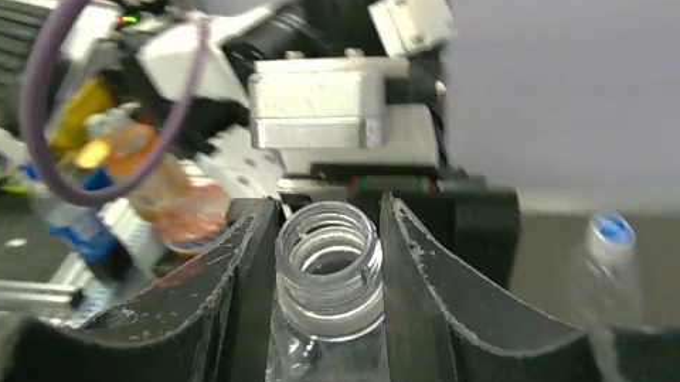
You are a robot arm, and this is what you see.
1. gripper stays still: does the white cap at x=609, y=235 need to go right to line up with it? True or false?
False
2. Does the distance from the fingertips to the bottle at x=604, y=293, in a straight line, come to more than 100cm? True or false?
False
